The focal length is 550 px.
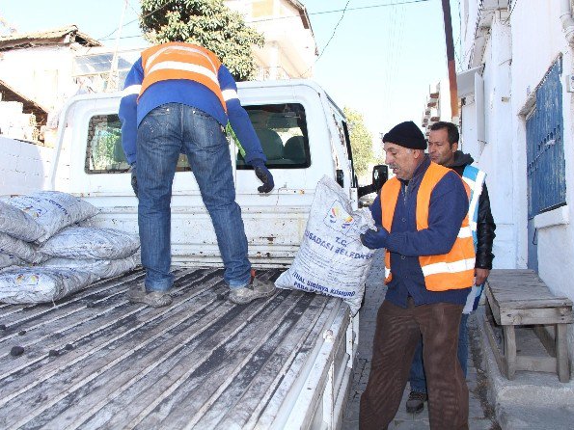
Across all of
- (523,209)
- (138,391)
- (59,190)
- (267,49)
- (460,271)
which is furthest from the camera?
(267,49)

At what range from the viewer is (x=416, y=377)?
3.69 m

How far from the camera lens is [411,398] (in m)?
3.67

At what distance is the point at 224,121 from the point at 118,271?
1.29m

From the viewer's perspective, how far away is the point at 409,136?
107 inches

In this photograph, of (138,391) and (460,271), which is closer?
(138,391)

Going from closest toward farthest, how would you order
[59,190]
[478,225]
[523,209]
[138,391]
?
[138,391] → [478,225] → [59,190] → [523,209]

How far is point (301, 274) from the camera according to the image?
10.0ft

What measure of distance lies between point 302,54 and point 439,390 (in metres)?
34.7

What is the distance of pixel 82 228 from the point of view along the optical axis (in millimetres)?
3656

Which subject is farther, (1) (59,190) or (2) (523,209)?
(2) (523,209)

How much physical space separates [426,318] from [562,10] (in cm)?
226

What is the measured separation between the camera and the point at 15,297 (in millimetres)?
2707

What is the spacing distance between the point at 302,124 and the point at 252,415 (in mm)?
2769

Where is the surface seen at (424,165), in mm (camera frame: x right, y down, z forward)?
(690, -249, 2762)

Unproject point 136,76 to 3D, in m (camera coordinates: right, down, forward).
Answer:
(-0.89, -0.82, 3.22)

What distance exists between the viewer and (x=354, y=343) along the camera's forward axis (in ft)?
10.5

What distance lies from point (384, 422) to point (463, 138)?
11.9m

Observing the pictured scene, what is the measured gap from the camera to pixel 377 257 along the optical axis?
1114cm

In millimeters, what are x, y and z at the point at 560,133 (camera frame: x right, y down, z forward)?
(1928, -576, 3922)

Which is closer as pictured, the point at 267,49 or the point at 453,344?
the point at 453,344

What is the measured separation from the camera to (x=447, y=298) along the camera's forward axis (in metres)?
2.67

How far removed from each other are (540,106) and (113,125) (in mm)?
3566
